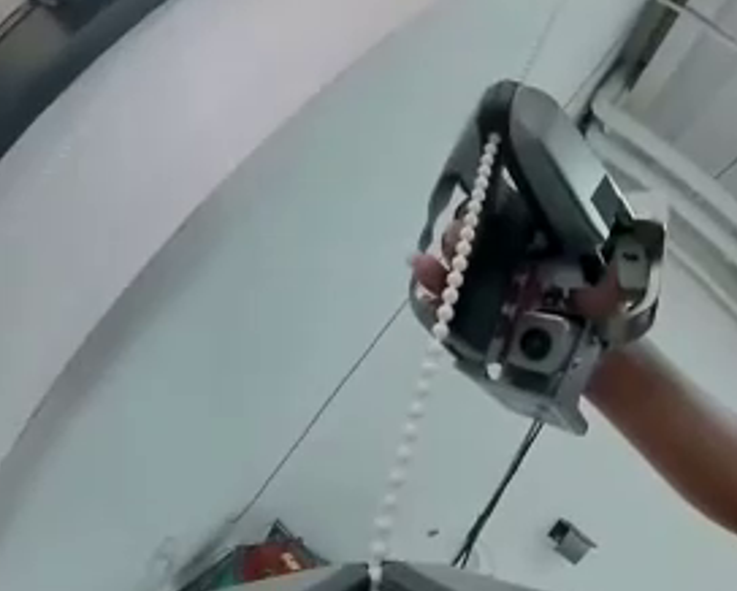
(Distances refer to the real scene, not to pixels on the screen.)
Euclidean distance the point at x=470, y=42 to the point at x=239, y=215 - 30.8 cm.
Euclidean distance the point at x=144, y=201 to the point at x=692, y=71 - 217.5 cm.
Euclidean distance the point at x=686, y=435 to the point at x=708, y=348 - 215.4 cm.
the point at x=686, y=508 vs the point at x=470, y=42 farther - The point at x=686, y=508.
